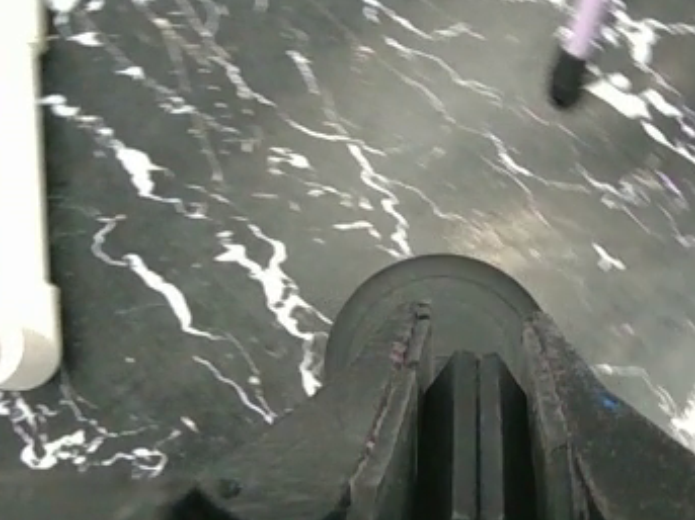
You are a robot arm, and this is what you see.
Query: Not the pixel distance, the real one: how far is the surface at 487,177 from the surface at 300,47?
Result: Looks like 4.8 inches.
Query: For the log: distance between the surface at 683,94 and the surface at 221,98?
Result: It's about 9.5 inches.
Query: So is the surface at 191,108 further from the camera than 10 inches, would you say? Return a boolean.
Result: true
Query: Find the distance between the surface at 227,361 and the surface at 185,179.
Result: Best guess: 3.8 inches.
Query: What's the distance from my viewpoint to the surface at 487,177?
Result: The depth is 17.2 inches.
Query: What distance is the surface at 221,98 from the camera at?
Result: Looks like 18.6 inches.
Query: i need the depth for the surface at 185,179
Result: The surface at 185,179 sits about 18.4 inches away.
